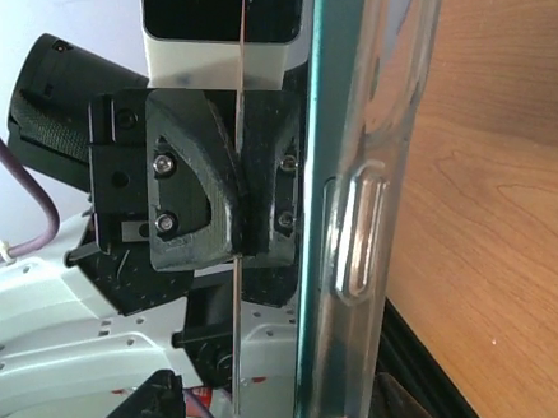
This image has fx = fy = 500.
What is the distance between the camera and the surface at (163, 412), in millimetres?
The camera is 74 mm from the surface at (163, 412).
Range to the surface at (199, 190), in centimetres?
The surface at (199, 190) sits about 17.6 cm away.
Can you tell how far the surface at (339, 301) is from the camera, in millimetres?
Somewhere near 73 mm.
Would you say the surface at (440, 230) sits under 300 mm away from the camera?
no
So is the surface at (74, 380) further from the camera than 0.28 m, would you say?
yes
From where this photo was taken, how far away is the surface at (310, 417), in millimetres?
Depth: 78 mm.
